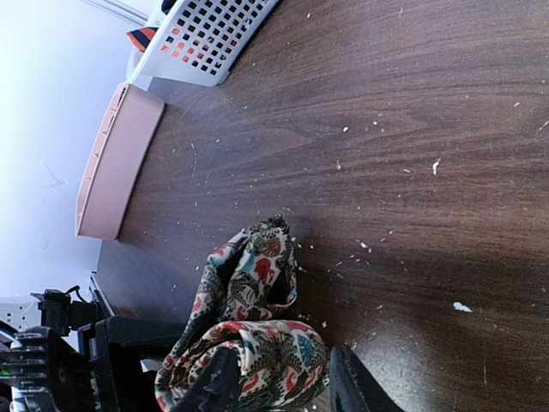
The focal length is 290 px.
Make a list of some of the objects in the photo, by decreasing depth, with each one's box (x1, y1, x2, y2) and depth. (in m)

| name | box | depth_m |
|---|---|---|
| striped fabric | [127, 27, 158, 52] | 0.376 |
| white plastic basket | [128, 0, 278, 87] | 0.270 |

